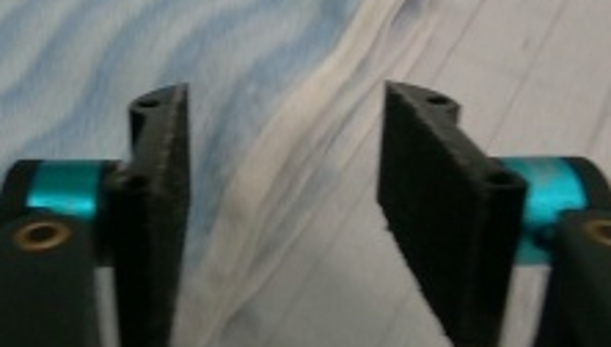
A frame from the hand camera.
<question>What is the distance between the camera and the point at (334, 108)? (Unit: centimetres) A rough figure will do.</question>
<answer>around 15cm</answer>
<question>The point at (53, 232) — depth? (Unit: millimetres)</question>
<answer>around 65mm</answer>
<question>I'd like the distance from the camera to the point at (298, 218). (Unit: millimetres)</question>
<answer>around 142mm</answer>
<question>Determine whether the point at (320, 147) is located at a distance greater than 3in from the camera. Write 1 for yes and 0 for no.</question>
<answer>1</answer>
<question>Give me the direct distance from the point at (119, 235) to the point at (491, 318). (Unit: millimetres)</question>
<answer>around 48mm</answer>
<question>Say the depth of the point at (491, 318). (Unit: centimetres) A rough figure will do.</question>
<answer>around 8cm</answer>
